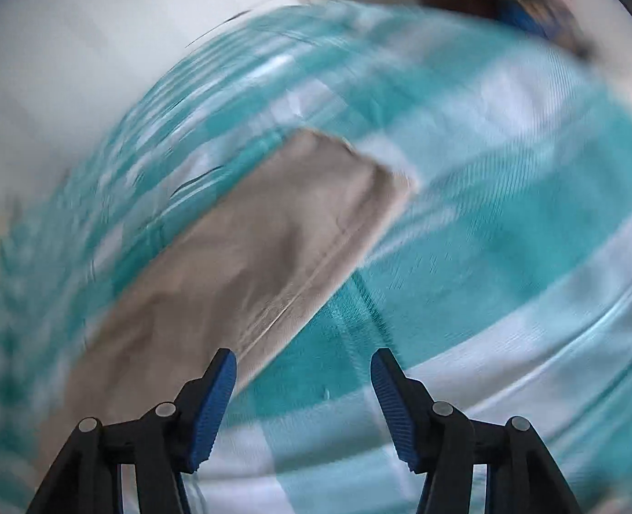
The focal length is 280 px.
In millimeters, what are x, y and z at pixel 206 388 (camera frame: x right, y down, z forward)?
(-36, 43, 80)

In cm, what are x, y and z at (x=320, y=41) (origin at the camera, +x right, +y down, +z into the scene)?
(1.2, -35.0, 35.6)

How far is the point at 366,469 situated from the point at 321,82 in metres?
0.354

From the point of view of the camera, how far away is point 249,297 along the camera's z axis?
0.186m

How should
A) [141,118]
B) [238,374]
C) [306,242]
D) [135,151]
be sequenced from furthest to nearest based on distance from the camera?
1. [141,118]
2. [135,151]
3. [306,242]
4. [238,374]

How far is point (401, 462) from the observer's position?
4.15 inches

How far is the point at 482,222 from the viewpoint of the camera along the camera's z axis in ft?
0.472

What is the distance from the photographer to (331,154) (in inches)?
8.55

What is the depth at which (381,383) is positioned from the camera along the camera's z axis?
92 mm

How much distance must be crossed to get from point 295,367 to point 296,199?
122mm

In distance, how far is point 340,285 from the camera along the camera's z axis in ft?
0.541

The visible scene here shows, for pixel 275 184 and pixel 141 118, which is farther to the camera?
pixel 141 118

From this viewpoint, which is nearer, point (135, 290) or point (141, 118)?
point (135, 290)

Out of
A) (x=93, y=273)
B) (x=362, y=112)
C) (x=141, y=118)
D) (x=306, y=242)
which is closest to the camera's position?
(x=306, y=242)

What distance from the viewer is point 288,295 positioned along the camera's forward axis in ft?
0.575

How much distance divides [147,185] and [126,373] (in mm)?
268

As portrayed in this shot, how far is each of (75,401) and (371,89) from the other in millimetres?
500

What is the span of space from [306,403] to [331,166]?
168 mm

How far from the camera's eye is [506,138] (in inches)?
6.06

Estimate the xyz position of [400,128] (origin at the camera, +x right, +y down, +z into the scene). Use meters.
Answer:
(0.067, -0.102, 0.199)

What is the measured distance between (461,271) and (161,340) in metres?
0.227

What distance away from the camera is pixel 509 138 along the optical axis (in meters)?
0.153
